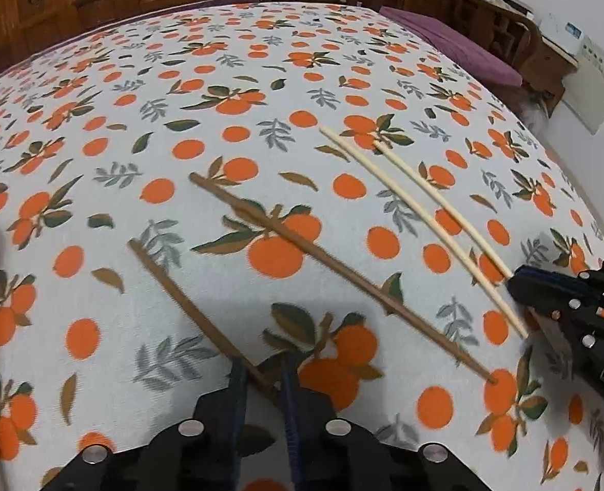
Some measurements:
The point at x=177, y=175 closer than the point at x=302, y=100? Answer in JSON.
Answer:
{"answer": true}
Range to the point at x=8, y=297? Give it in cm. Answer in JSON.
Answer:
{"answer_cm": 12.4}
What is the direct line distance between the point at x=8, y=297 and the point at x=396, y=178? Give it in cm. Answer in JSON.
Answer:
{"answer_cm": 25.8}
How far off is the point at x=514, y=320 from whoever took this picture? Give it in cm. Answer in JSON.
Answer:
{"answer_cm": 15.4}
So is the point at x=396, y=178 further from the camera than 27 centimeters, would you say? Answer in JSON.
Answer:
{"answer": false}
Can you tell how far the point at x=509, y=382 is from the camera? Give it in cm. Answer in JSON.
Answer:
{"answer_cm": 13.6}
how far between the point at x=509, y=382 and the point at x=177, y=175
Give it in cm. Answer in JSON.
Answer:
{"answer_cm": 23.2}
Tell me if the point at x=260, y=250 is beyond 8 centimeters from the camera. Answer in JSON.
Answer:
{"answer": true}
